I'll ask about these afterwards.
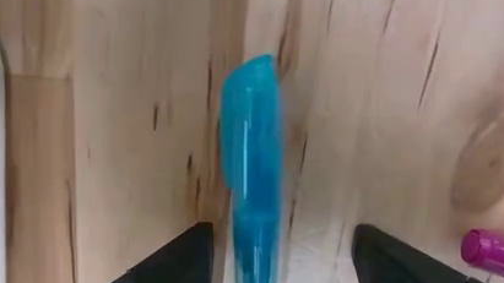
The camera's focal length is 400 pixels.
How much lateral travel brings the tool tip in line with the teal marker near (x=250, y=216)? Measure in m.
Left 0.011 meters.

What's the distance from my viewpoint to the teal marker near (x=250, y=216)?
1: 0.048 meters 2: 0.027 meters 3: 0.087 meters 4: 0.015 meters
3

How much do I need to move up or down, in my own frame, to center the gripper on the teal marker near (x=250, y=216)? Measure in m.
Up 0.018 meters.

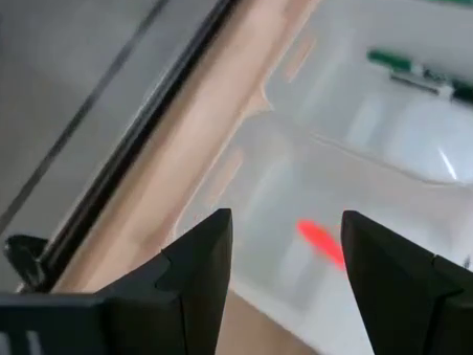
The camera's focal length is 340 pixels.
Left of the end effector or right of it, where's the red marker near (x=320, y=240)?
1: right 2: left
1

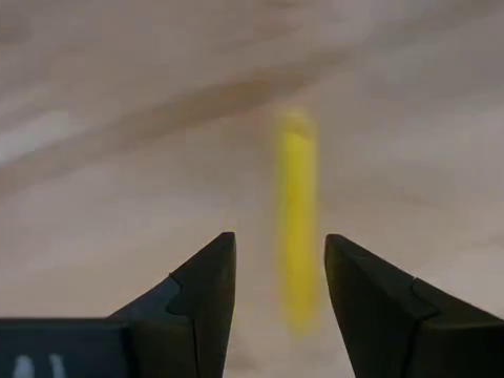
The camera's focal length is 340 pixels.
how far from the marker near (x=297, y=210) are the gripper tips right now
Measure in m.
0.021 meters.

